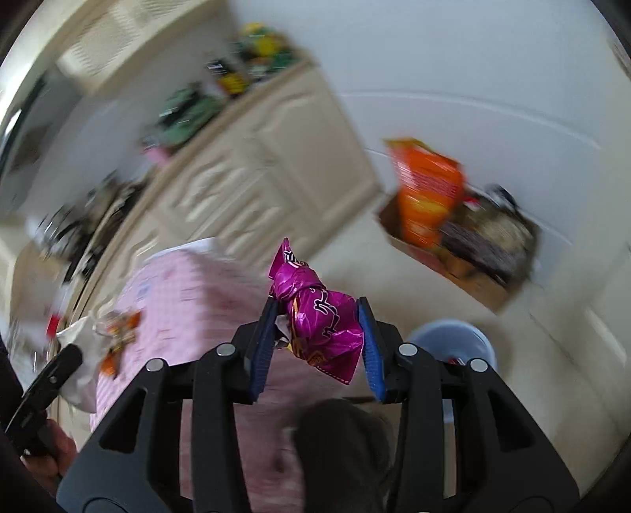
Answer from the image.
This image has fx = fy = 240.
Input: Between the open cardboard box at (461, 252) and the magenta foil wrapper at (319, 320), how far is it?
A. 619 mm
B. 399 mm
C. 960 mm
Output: A.
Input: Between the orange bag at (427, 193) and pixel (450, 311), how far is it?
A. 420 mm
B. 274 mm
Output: A.
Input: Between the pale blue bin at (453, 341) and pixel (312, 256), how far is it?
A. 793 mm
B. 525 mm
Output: A.
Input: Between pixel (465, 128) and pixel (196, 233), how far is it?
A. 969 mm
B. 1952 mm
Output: A.
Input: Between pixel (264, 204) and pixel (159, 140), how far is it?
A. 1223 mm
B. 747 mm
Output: B.
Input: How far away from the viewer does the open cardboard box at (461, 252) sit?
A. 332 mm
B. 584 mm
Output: B.
